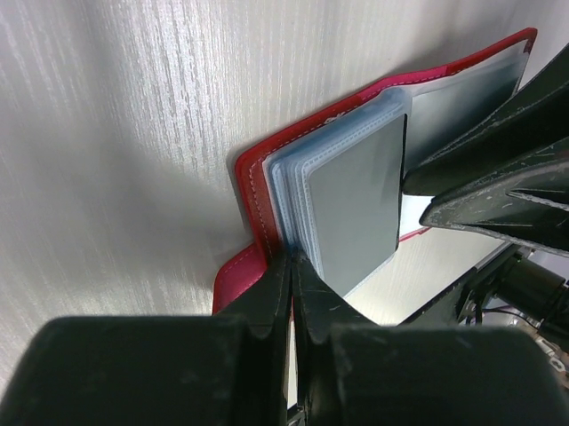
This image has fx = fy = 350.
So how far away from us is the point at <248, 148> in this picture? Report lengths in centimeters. It's about 12 centimeters away.
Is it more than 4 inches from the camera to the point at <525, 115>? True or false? True.
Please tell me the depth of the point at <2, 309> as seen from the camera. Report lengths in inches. I'd say 4 inches.
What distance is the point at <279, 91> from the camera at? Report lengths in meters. The camera is 0.11 meters from the point at <279, 91>.
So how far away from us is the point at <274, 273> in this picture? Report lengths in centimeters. 11 centimeters or so.
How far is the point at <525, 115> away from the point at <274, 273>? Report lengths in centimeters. roughly 12 centimeters
